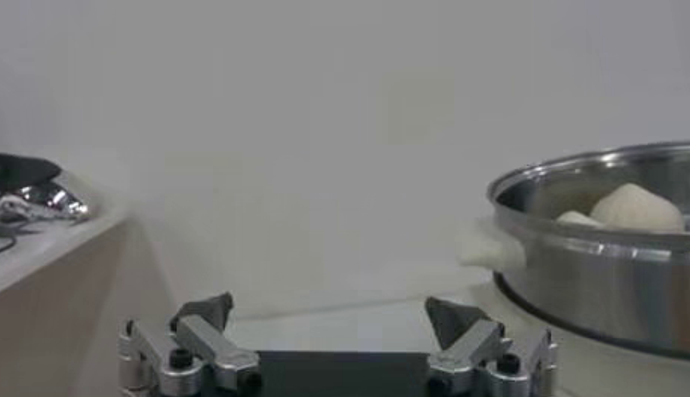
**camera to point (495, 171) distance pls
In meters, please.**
approx. 0.696 m

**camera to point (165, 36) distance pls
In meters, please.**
approx. 0.665 m

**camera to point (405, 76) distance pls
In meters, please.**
approx. 0.673 m

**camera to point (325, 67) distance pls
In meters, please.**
approx. 0.671 m

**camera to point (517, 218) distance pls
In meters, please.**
approx. 0.343 m

